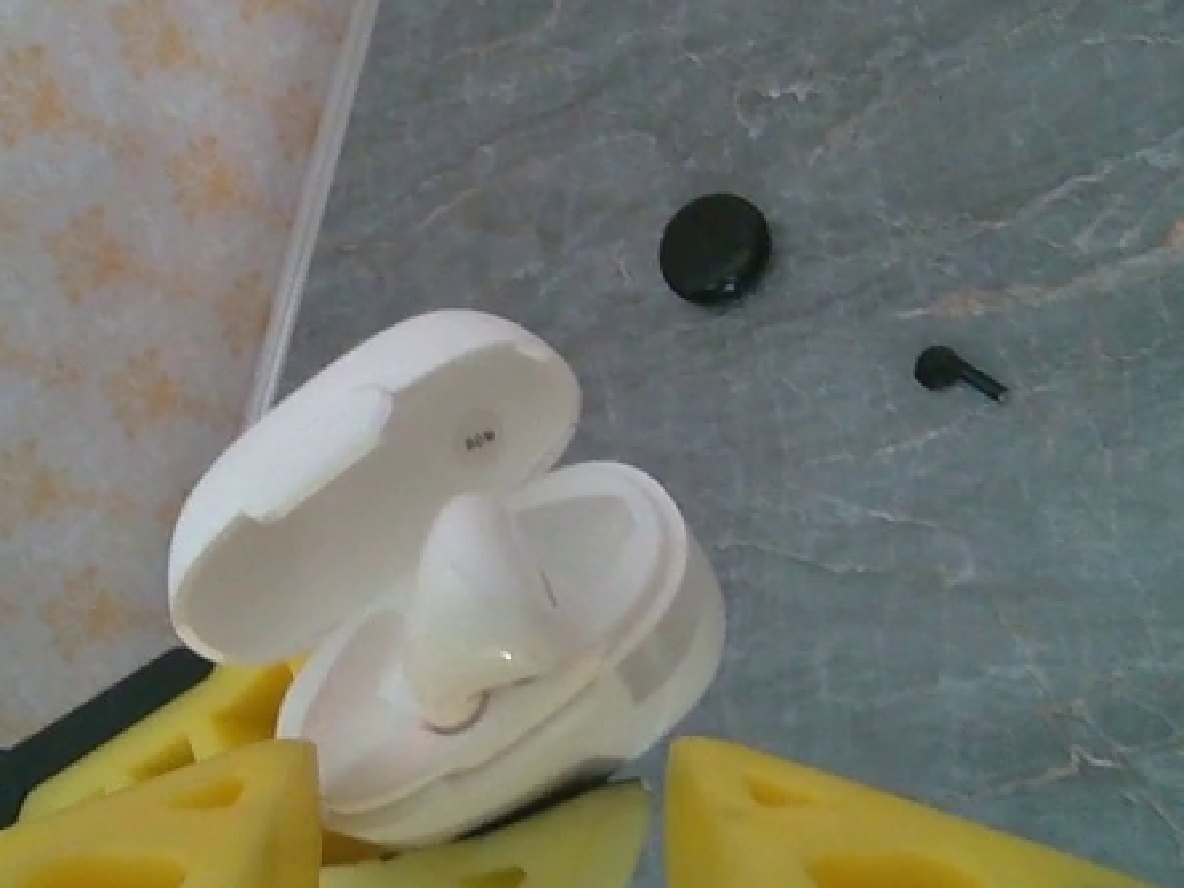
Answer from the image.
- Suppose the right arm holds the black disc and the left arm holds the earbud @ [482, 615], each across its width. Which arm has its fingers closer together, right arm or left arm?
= left arm
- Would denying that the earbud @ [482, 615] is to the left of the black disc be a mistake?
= yes
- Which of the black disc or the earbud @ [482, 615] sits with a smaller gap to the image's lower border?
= the earbud
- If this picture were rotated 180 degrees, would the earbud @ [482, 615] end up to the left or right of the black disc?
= right
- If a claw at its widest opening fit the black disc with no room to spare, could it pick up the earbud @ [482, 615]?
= yes
